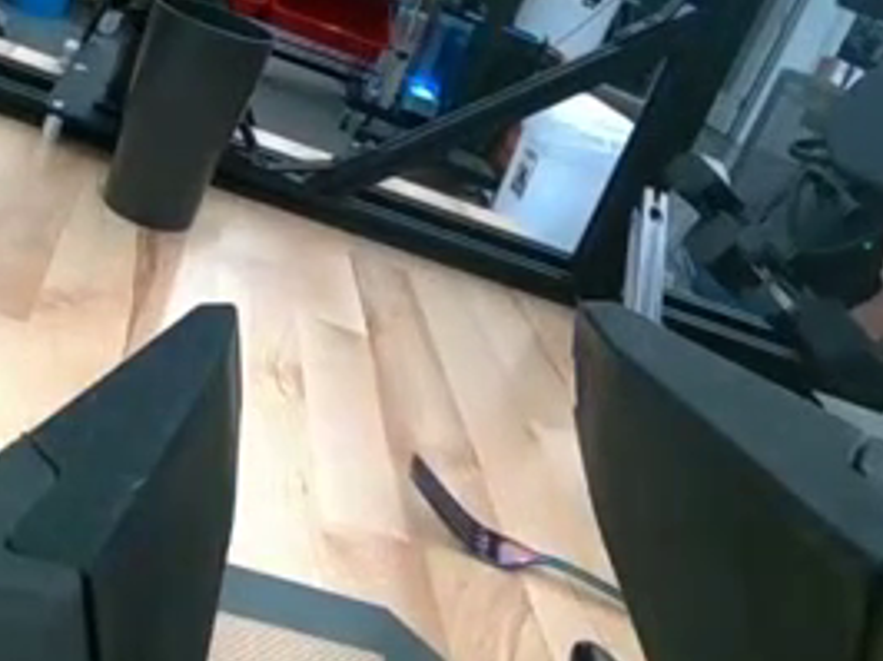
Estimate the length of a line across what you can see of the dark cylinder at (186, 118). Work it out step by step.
Actual size ≈ 6.4 cm
Endpoints: (130, 96), (229, 135)
Size in pixels = √((229 − 130)² + (135 − 96)²) = 106 px
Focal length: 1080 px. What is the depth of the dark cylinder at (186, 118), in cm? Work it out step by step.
Distance = focal length × actual size / size in pixels = 1080 × 6.4 / 106 = 65.2 cm
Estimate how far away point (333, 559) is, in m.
0.420
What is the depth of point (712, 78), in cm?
77.3
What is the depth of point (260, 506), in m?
0.434
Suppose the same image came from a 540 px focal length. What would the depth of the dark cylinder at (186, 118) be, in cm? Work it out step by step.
Distance = focal length × actual size / size in pixels = 540 × 6.4 / 106 = 32.6 cm
